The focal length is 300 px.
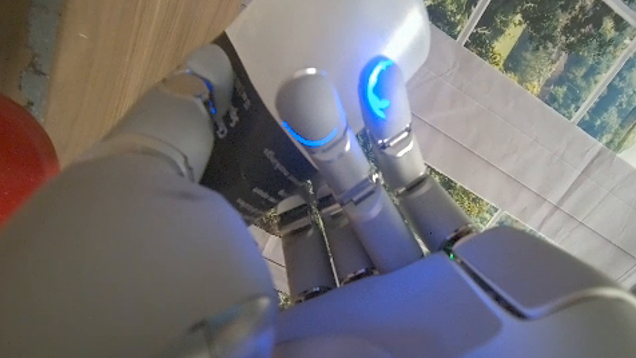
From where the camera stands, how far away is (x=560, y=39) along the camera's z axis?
37.5 centimetres

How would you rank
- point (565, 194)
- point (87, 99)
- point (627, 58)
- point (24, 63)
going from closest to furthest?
1. point (24, 63)
2. point (87, 99)
3. point (627, 58)
4. point (565, 194)

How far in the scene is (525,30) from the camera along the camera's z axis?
380 millimetres

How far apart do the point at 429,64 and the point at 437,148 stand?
110 millimetres

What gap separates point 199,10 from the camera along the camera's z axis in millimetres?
347

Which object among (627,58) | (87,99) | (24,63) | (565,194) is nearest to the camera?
(24,63)

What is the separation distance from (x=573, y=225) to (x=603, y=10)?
283 mm

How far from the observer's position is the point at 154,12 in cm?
28.7

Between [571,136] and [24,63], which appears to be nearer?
[24,63]

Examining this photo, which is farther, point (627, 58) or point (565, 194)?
point (565, 194)

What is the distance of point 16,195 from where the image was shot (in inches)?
7.13

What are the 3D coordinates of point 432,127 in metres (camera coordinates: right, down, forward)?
(0.171, -0.069, 0.435)

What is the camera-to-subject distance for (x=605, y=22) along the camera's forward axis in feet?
1.184

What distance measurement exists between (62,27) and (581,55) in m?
0.537

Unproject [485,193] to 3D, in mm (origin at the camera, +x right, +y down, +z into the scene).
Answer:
(268, 21, 449)

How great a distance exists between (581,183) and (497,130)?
0.160 meters

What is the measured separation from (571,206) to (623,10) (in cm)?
24.8

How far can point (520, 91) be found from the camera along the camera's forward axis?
1.313 ft

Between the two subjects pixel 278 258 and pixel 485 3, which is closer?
pixel 485 3

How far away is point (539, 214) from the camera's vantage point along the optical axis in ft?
1.460

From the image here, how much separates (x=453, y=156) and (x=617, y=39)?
24.0cm

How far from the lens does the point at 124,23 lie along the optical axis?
262 millimetres

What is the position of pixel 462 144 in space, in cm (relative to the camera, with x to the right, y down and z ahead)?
(21.9, -4.6, 43.4)
